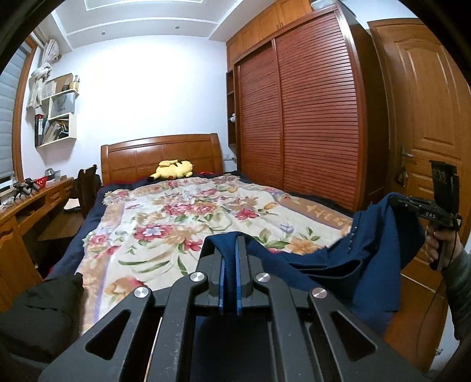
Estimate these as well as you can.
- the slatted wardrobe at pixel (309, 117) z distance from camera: 1.05 m
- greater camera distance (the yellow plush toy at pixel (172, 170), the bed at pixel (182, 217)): The yellow plush toy
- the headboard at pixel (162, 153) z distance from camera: 1.84 m
